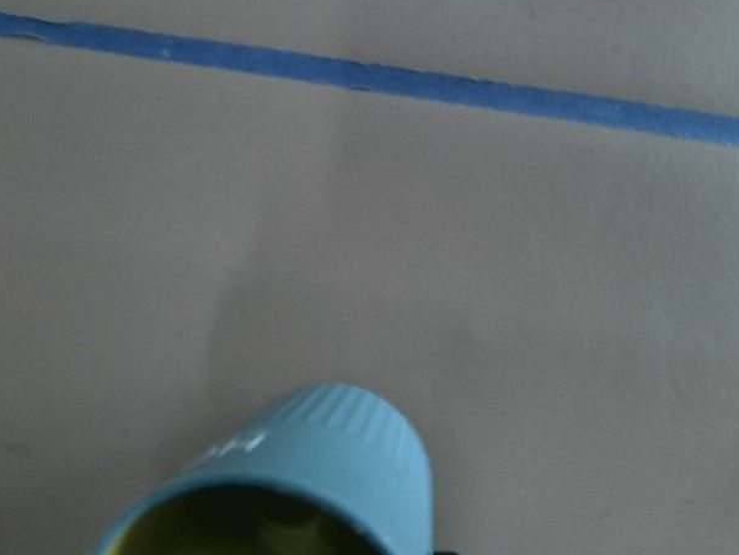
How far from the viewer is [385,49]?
0.214 m

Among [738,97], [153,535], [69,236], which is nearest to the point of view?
[153,535]

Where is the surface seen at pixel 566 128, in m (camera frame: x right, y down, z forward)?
(0.073, -0.055, 0.211)

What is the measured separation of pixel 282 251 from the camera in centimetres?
22.4

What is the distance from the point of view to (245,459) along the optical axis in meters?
0.174

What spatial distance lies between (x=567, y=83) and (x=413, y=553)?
0.170 meters

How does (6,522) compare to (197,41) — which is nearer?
(197,41)

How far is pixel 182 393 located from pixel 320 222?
9.0 centimetres

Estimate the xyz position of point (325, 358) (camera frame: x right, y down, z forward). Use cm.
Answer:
(-1.8, 3.2, 22.7)

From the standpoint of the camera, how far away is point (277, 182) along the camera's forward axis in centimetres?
22.2

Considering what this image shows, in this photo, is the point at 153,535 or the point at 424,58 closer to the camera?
the point at 153,535

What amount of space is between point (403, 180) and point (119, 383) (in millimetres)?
143

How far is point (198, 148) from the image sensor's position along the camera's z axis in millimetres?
223

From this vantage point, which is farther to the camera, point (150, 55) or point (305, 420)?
point (150, 55)

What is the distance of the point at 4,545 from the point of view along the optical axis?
24.6cm

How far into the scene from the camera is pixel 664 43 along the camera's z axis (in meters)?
0.205

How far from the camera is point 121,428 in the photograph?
0.777 feet

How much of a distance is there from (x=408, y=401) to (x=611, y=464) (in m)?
0.082

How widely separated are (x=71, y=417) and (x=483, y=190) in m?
0.193

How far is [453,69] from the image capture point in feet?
0.697

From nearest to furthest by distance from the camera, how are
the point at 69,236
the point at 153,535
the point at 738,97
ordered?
1. the point at 153,535
2. the point at 738,97
3. the point at 69,236

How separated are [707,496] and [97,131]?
0.279 metres

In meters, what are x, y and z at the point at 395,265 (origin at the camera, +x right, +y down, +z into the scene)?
(0.010, -0.005, 0.221)
